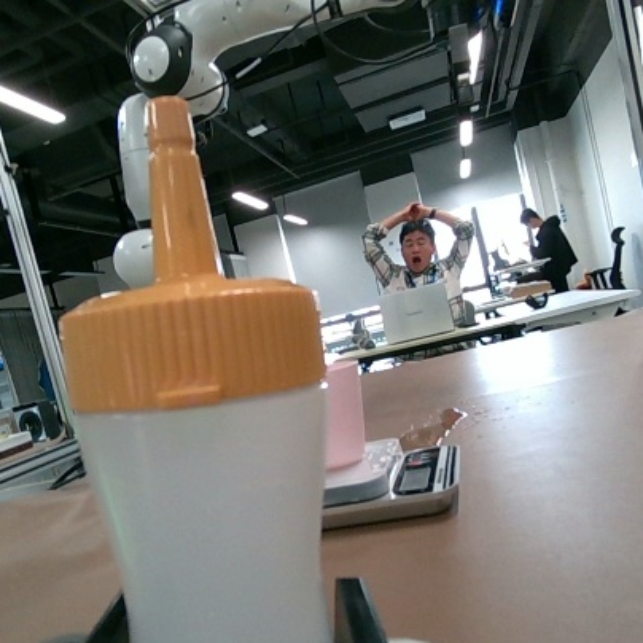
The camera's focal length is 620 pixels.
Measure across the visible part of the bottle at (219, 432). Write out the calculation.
Physical size ~ 4.2 cm
Edges: (84, 449), (322, 420)
Size in pixels = sqrt((322 - 84)**2 + (449 - 420)**2) = 240 px
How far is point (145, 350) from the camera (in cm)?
9.7
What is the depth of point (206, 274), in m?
0.11
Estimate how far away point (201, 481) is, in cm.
9.9
